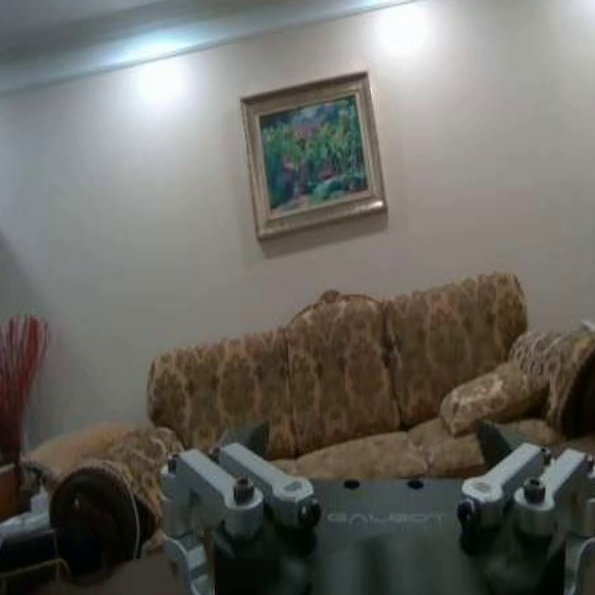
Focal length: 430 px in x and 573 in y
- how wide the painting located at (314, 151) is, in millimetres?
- 787 millimetres
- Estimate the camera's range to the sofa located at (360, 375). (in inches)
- 89.1 inches
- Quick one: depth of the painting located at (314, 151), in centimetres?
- 266.7 centimetres
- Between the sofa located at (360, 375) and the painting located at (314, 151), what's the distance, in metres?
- 1.089 metres
